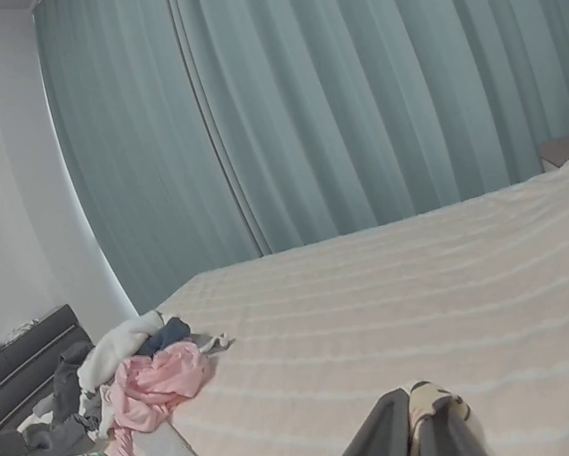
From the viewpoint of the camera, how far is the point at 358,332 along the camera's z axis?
53.4 cm

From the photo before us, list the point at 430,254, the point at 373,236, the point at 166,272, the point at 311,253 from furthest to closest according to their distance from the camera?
the point at 166,272 > the point at 311,253 > the point at 373,236 > the point at 430,254

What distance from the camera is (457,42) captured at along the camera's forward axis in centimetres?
96.0

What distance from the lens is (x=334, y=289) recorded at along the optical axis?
2.478ft

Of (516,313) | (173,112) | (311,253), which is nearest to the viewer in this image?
(516,313)

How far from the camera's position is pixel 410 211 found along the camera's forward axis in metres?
1.284

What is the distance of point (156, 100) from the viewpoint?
176.9cm

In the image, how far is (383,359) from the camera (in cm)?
43.0

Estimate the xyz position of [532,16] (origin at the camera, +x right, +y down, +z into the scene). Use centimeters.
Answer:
(86.5, -83.8, 81.2)

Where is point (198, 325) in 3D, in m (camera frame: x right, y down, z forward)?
(-0.260, 0.279, 0.955)

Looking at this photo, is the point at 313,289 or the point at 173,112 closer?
the point at 313,289

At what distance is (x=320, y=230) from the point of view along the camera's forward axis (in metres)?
1.528

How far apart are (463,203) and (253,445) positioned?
84.8 cm

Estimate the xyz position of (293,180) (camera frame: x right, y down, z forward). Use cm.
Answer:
(3.5, -21.8, 150.5)

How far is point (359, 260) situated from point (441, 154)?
62.8 cm

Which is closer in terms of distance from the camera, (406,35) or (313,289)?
(313,289)

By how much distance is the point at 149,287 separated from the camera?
97.39 inches

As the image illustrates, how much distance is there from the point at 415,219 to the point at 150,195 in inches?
66.45

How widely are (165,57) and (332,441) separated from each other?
1872 millimetres

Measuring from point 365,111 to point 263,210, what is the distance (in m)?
0.701

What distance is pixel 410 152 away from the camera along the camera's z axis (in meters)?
1.199

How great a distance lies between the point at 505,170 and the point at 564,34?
0.622 m

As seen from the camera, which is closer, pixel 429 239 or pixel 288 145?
pixel 429 239
